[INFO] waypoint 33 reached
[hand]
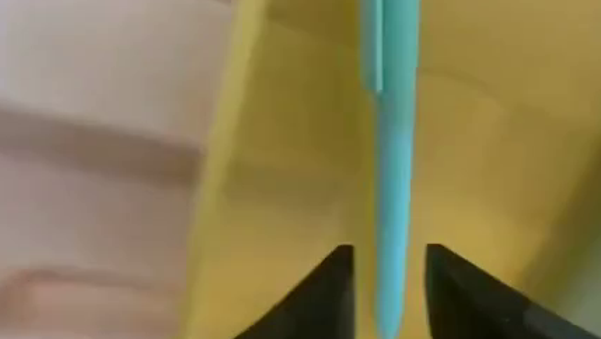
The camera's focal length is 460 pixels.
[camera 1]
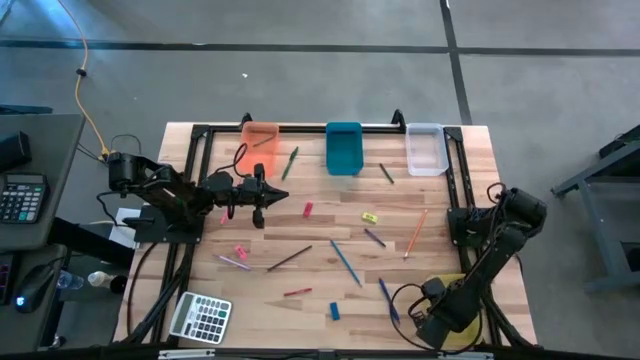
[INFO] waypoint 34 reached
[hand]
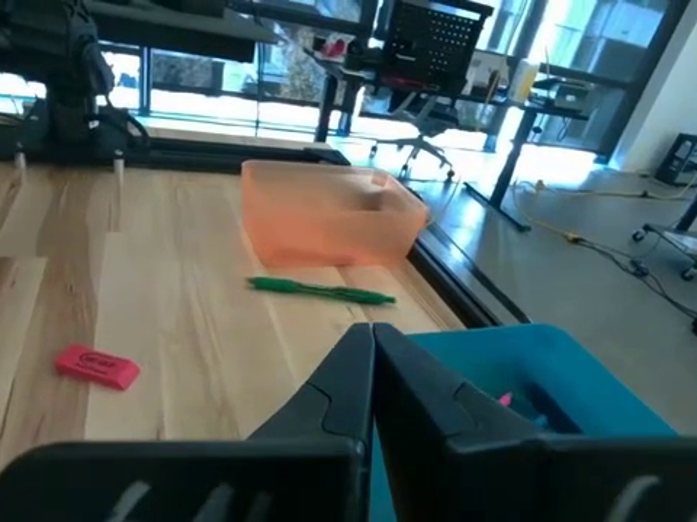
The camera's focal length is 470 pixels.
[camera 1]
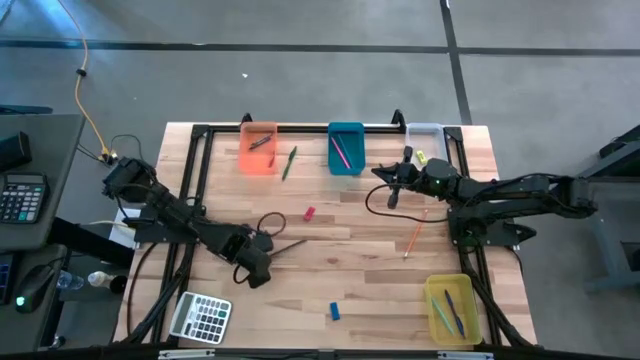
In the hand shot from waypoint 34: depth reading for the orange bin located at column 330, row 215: 18.0 inches
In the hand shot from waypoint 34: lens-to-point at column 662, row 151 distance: 188.5 inches
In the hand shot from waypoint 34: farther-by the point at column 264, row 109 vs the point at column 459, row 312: 120.7 inches
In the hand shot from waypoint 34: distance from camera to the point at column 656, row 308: 101.6 inches
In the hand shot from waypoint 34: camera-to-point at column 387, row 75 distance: 91.8 inches
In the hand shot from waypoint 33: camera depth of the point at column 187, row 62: 4.2 inches
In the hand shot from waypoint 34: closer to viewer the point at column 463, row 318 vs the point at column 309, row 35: the point at column 463, row 318
